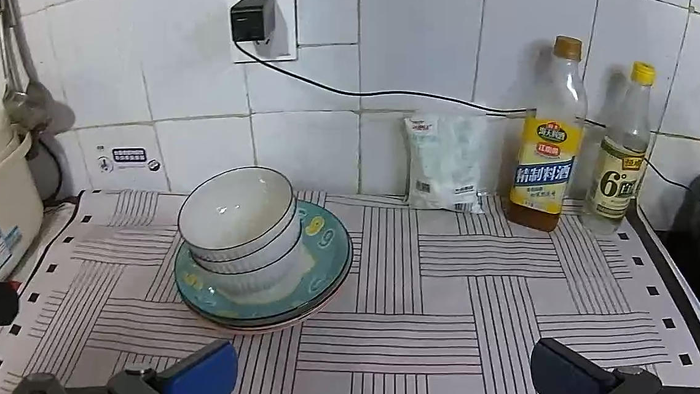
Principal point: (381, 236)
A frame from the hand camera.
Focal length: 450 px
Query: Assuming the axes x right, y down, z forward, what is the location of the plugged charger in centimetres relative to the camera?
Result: -14.1, -24.2, 43.4
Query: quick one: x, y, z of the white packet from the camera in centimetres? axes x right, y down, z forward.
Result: 8.0, -12.6, 58.1
